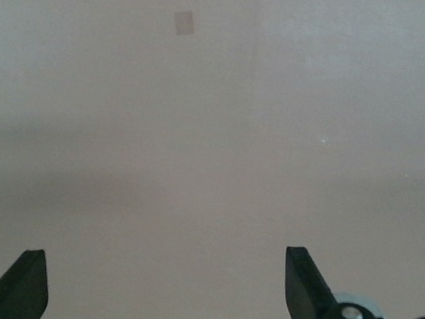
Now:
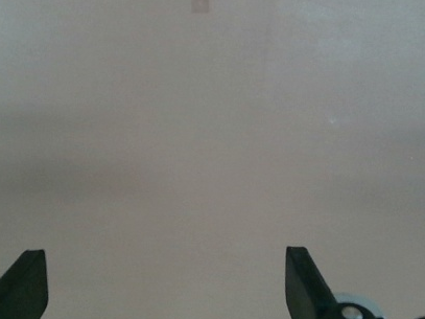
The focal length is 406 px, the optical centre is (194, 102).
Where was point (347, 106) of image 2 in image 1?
[337, 124]
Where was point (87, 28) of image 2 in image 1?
[70, 53]
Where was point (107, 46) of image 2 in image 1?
[90, 71]
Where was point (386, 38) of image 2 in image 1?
[375, 54]
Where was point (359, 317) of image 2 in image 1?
on the gripper
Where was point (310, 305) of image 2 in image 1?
on the gripper
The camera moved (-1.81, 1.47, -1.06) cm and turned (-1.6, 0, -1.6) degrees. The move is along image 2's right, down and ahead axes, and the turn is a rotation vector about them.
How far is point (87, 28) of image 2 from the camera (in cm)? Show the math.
Same point in image 1: (70, 53)
Lens distortion: small
With the camera's turn undone = (70, 53) rotated by (1.6, 0, 1.6) degrees = (71, 38)
Parallax in x = 71 - 87 = -16 px
Pixels from centre = 71 - 194 = -123 px
Depth = (focal length · move right - pixels from centre · move ahead) / parallax = (406 · (-1.81) - (-123) · (-1.06)) / (-16) = (-734.86 - 130.38) / (-16) = -865.24 / (-16) = 54.1 cm
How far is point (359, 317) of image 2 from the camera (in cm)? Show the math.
Same point in image 1: it moves with the camera, so can't triangulate
Depth ≈ 10.1 cm
